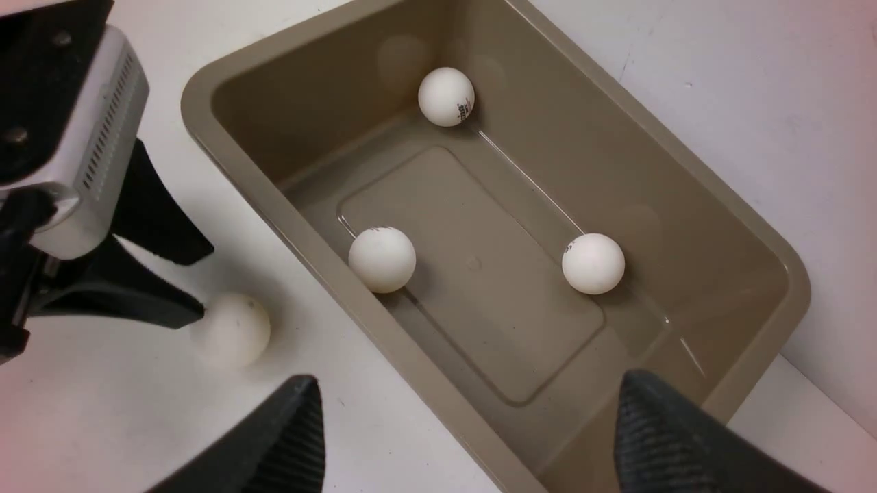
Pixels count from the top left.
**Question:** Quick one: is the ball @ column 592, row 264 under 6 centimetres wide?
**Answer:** yes

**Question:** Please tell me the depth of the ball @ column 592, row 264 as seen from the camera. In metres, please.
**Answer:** 0.394 metres, roughly.

